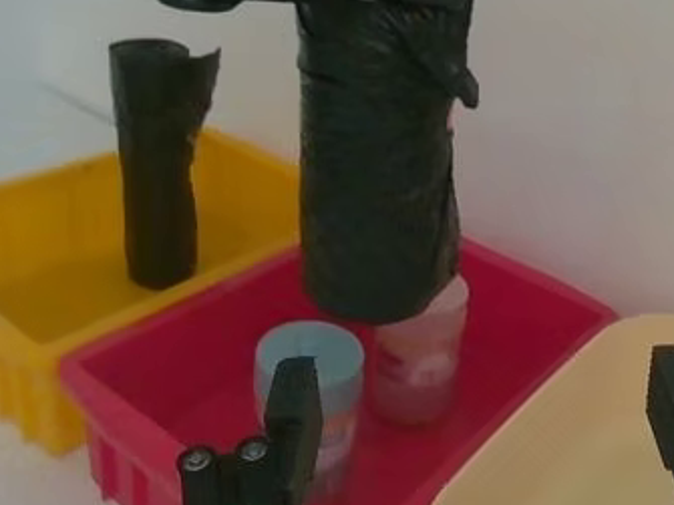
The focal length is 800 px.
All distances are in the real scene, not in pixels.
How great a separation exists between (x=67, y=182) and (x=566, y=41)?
0.339 metres

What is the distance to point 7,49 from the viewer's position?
902mm

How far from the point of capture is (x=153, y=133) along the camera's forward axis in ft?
1.628

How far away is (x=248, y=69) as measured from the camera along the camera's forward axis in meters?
0.647

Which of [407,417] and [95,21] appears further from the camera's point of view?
[95,21]

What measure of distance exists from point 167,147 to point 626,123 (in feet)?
0.919

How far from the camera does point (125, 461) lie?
14.72 inches

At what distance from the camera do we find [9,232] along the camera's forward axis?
21.20 inches

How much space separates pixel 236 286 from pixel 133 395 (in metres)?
0.075

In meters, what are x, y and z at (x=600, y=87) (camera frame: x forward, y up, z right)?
(0.456, 0.099, 0.158)

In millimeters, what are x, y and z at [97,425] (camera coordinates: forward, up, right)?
(354, -72, -99)

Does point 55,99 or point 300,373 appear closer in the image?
point 300,373

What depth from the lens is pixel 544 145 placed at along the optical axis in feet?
1.622

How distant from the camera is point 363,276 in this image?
26.2 centimetres

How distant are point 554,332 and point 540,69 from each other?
163 mm

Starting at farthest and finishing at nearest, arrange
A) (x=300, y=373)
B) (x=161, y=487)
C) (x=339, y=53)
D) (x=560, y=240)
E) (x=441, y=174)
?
1. (x=560, y=240)
2. (x=161, y=487)
3. (x=441, y=174)
4. (x=339, y=53)
5. (x=300, y=373)

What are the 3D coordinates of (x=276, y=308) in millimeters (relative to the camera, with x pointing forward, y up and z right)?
(477, -32, -34)

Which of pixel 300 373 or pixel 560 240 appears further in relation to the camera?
pixel 560 240

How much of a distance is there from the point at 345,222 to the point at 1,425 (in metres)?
0.279

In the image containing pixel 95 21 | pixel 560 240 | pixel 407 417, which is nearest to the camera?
pixel 407 417

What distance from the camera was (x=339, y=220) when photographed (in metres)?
0.254

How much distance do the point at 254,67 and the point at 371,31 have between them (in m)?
0.438

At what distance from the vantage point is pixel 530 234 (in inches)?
20.59
